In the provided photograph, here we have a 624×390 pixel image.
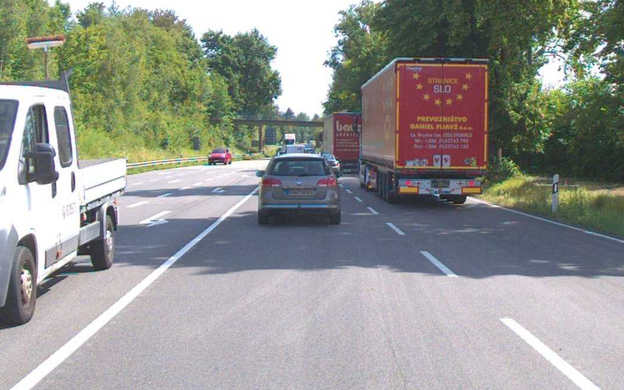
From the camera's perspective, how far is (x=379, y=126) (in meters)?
31.5

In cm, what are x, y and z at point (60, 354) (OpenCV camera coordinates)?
(-188, 113, 724)

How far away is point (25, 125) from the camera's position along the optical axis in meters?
8.96

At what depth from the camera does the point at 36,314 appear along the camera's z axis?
8.86 metres

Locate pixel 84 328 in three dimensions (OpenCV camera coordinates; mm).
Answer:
(-1979, 1108, 8395)

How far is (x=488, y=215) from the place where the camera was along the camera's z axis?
2314cm

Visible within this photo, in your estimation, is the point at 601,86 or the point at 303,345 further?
the point at 601,86

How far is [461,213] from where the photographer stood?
960 inches

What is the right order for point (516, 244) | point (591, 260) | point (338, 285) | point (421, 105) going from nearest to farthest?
1. point (338, 285)
2. point (591, 260)
3. point (516, 244)
4. point (421, 105)

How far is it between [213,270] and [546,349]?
587 cm

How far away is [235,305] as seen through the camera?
9675 millimetres

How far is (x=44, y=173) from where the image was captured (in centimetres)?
882

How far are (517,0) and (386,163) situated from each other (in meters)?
15.1

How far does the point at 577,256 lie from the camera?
558 inches

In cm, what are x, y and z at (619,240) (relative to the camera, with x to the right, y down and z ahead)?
(550, 77, 1704)

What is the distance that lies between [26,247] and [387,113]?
68.1 ft

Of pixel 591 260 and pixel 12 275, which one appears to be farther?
pixel 591 260

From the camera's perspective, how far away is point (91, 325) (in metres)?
8.53

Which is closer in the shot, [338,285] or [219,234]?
[338,285]

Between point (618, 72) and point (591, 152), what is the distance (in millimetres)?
4053

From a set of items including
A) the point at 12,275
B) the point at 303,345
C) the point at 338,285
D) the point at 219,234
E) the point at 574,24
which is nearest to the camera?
the point at 303,345

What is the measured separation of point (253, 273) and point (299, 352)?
4.80 meters

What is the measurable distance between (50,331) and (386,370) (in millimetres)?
3130
